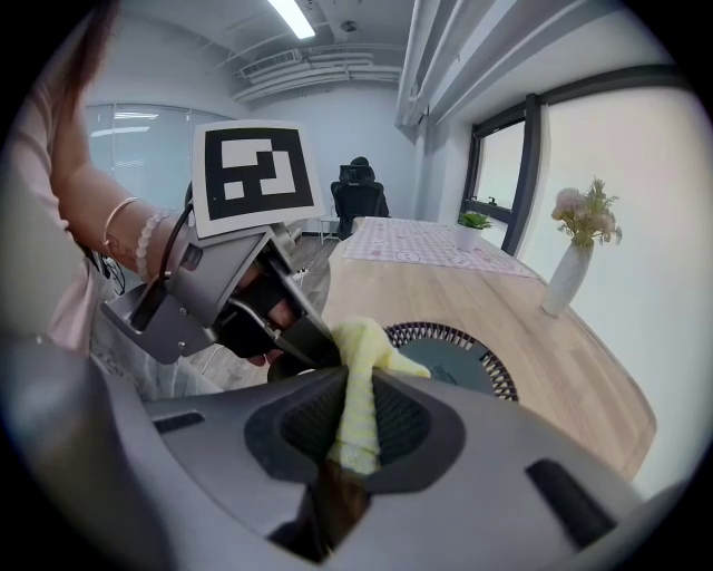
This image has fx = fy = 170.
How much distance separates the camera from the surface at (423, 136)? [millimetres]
The camera depth at the surface at (423, 136) is 1879 millimeters.
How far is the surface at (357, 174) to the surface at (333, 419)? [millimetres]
Measured in 3D, the distance from the surface at (357, 174) to the surface at (333, 419) is 1698 millimeters.
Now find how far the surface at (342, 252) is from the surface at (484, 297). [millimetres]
The 3D distance between the surface at (484, 297) and the surface at (342, 252) comes to 430 millimeters.
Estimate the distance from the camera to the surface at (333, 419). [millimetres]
The estimated depth of the surface at (333, 419) from the camera is 90 millimeters.
